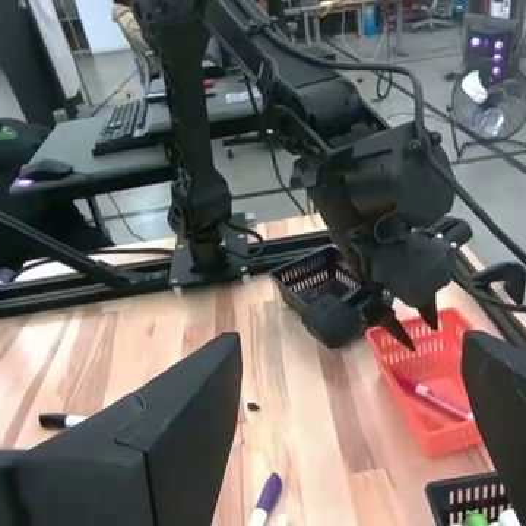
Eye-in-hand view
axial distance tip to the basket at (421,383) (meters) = 0.350
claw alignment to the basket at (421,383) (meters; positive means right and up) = 0.119, -0.252
